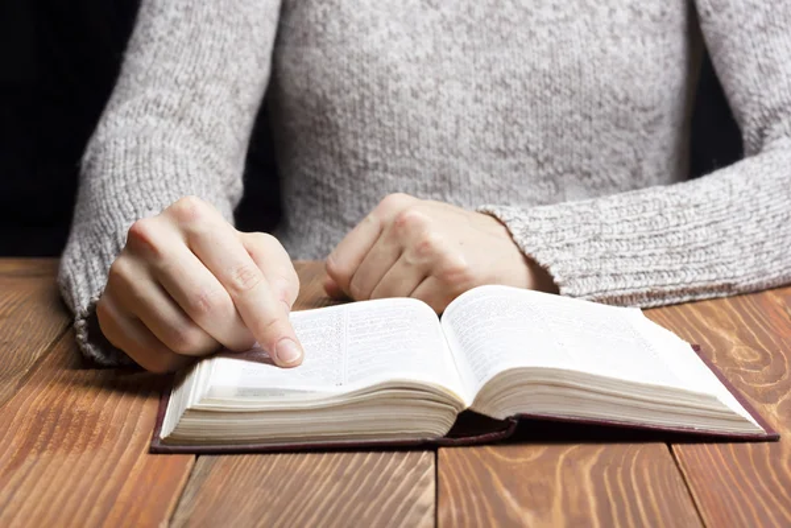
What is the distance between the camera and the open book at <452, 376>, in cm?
Close to 64.7cm.
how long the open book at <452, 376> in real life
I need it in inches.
Approximately 10.2in.
